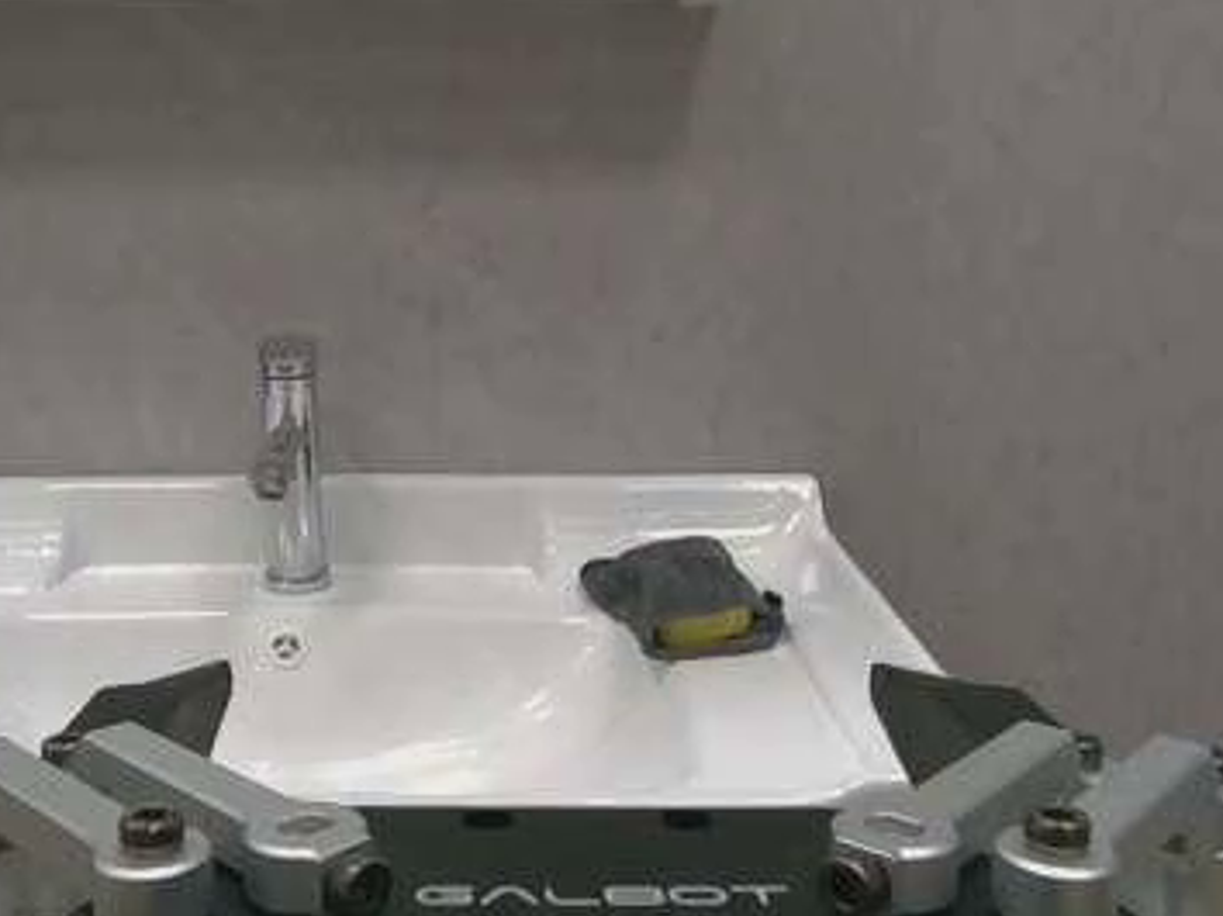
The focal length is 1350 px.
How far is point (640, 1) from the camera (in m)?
1.021
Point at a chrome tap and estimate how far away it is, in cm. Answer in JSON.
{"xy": [285, 475], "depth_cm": 90.7}
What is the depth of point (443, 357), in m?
1.071
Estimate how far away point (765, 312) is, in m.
1.063
